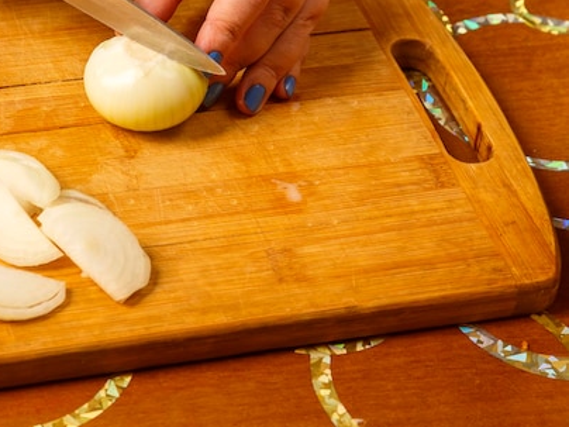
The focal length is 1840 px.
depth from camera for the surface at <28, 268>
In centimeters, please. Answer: 86.1
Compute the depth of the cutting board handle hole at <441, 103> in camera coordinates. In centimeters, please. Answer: 100.3
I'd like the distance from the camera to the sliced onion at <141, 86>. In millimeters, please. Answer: 914
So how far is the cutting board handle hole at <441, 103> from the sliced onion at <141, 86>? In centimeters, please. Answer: 18.7
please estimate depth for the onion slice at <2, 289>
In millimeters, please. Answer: 840
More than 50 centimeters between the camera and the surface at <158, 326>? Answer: Yes
